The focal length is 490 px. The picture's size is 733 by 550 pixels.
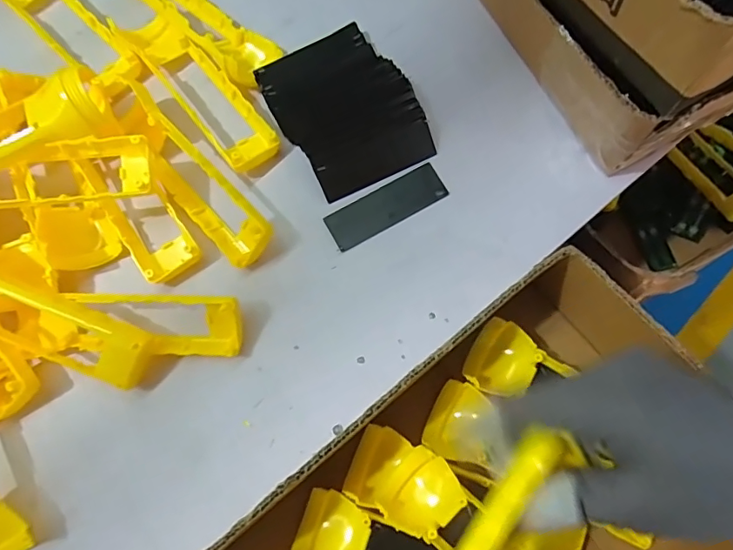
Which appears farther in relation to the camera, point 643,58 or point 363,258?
point 363,258

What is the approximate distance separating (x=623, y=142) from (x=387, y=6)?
218 mm

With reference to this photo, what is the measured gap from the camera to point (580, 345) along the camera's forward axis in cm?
37.1

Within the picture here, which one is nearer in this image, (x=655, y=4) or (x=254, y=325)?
(x=655, y=4)

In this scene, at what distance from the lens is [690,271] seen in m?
0.48

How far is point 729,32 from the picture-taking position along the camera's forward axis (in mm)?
228

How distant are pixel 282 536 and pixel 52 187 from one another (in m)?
0.31

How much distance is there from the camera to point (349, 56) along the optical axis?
388 mm

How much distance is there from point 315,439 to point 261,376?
0.06 metres

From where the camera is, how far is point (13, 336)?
349 mm

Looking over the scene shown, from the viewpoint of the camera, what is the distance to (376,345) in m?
0.35

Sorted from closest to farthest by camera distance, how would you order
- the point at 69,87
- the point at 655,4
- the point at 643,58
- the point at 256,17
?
1. the point at 655,4
2. the point at 643,58
3. the point at 69,87
4. the point at 256,17

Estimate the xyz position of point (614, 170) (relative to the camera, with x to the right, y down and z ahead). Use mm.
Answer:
(184, -78, 359)

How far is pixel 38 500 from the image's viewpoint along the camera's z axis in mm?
338

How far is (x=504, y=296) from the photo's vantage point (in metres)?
0.30

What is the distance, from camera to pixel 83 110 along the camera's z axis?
1.100ft

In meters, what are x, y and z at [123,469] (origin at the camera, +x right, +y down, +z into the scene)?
(-0.166, 0.133, 0.343)

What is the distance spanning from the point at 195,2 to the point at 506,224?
318mm

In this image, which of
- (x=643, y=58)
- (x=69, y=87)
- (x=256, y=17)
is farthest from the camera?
(x=256, y=17)

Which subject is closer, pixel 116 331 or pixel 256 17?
pixel 116 331

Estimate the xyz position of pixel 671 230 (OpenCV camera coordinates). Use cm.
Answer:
(34.4, -5.0, 54.3)

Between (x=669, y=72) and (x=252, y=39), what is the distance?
0.30 m

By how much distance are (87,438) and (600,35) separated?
0.43m
